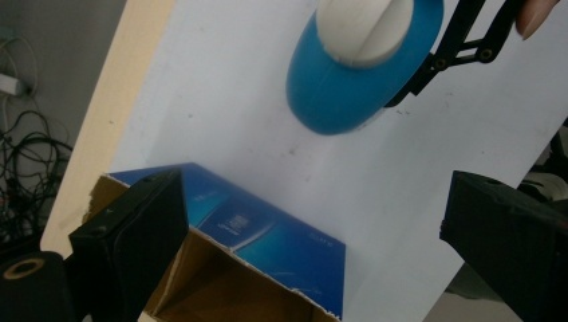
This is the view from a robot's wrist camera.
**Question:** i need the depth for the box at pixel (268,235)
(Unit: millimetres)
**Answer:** Looks like 309 millimetres.

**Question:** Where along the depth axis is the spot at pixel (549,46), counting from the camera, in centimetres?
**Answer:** Close to 32.3 centimetres.

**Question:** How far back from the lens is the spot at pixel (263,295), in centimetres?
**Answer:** The depth is 35.9 centimetres.

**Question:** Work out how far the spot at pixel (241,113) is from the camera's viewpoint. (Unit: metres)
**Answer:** Looks like 0.401 metres.

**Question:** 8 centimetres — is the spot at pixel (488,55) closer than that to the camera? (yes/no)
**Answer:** no

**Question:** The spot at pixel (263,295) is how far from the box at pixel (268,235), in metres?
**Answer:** About 0.101 metres.

